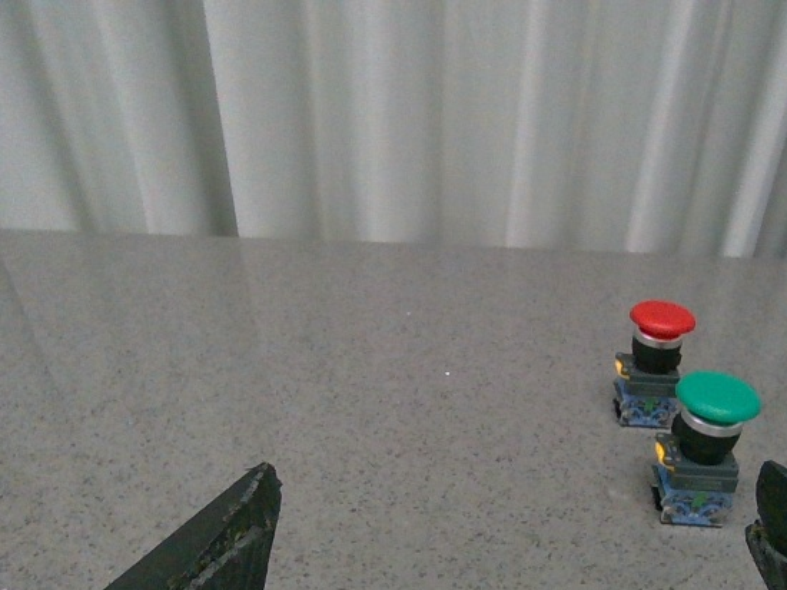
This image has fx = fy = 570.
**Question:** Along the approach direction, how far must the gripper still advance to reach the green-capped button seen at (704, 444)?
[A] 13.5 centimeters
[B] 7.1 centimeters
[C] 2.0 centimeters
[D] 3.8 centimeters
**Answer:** [A]

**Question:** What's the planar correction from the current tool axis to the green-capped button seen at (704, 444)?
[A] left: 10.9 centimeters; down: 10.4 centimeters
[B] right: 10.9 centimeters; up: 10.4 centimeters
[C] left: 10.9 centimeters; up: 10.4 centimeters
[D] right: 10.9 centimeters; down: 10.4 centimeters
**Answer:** [D]

